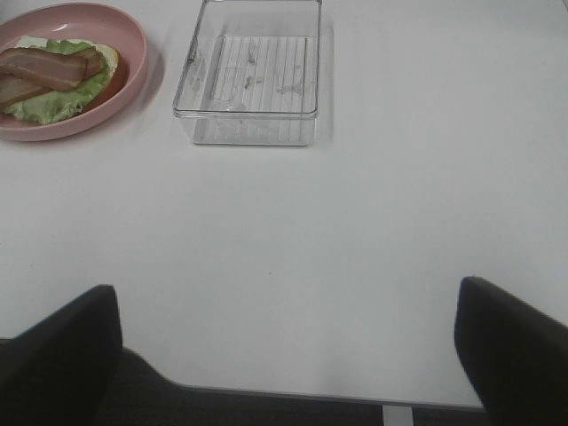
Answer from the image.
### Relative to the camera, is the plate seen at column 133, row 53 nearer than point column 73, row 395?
No.

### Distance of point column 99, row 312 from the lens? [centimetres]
The depth is 11 cm.

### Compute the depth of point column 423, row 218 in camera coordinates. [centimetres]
About 38 cm.

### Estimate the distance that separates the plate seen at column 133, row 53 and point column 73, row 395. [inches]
Around 19 in.

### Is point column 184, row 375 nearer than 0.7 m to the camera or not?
Yes.

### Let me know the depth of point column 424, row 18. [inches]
Somewhere near 21 in.

